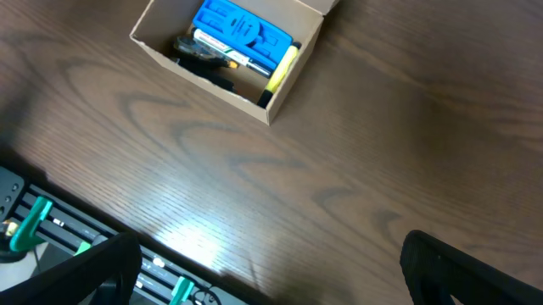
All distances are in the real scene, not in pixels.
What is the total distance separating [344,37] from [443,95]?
0.173 m

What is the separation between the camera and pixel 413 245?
0.288 feet

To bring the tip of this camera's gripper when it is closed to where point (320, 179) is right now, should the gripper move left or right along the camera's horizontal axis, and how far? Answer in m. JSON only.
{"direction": "right", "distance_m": 0.076}

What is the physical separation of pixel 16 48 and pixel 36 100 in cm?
9.0

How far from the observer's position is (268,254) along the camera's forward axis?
400 millimetres

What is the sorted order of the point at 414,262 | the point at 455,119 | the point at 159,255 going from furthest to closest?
the point at 455,119 > the point at 159,255 > the point at 414,262

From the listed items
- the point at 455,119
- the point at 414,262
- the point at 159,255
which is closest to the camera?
the point at 414,262

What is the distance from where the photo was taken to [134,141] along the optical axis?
41.5cm

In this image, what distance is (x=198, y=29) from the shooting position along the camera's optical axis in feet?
1.349

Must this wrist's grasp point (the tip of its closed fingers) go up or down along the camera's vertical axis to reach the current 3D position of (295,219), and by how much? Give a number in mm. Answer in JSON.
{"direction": "down", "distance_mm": 64}

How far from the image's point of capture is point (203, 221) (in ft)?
1.329

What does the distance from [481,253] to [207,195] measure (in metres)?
0.408

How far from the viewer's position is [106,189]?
1.349 ft

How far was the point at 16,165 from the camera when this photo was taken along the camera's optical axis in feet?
1.365

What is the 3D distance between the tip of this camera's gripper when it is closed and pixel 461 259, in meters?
0.056

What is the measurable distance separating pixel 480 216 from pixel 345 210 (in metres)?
0.198

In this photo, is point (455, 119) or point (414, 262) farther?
point (455, 119)

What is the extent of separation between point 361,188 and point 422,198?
0.090 m

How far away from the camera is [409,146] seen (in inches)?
16.09

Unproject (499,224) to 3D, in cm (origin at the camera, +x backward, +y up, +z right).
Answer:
(-39.7, -10.8, 33.6)

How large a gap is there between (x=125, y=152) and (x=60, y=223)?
132 millimetres

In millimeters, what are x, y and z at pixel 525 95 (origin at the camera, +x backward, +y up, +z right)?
(-412, 85, 387)

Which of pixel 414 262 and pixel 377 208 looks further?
pixel 377 208

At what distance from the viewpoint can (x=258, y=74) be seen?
41.6 centimetres

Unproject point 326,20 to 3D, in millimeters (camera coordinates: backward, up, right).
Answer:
(-425, 203, 89)

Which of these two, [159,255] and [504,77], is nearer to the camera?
[159,255]

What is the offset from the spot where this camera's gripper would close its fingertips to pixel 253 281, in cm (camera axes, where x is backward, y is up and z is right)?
(-30.3, -15.4, -2.3)
